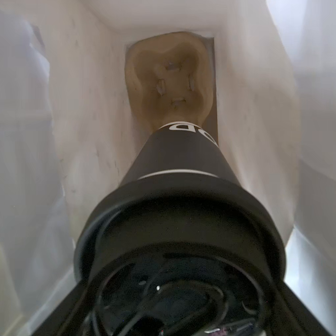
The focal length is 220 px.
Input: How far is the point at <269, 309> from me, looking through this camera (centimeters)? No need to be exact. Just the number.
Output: 8
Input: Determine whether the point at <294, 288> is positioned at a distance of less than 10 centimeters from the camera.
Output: No
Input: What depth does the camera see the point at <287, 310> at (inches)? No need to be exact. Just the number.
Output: 3
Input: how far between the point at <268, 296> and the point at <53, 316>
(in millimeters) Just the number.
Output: 65
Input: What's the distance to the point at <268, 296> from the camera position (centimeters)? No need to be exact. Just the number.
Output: 7
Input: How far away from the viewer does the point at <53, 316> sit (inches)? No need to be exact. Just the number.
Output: 3
